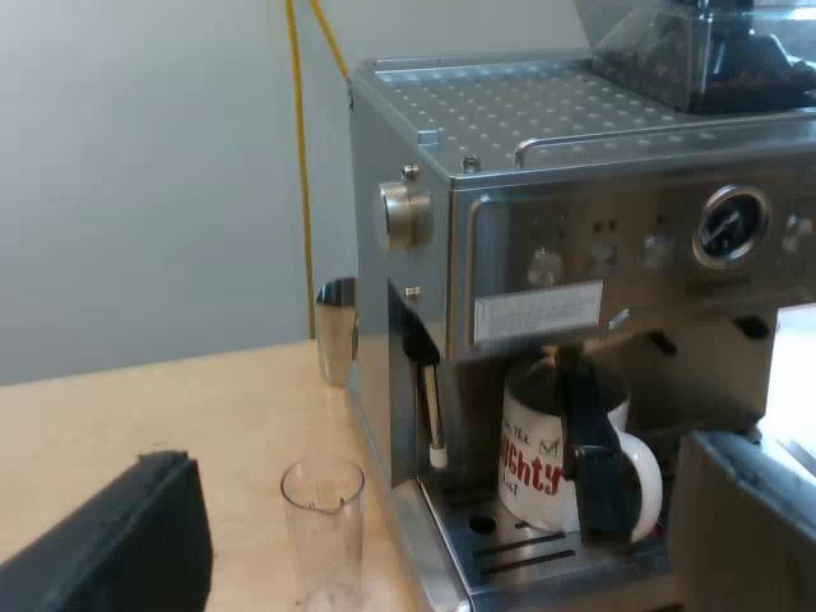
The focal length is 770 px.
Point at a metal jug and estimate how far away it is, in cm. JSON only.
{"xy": [337, 325], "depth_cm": 73.4}
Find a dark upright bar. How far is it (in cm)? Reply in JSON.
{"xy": [593, 446], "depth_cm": 37.3}
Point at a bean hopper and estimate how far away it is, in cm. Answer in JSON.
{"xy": [700, 45], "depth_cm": 43.6}
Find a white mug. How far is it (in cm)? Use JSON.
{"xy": [542, 453], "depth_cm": 48.8}
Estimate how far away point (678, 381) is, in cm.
59.1
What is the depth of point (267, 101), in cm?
111.6
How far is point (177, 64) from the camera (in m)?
1.065
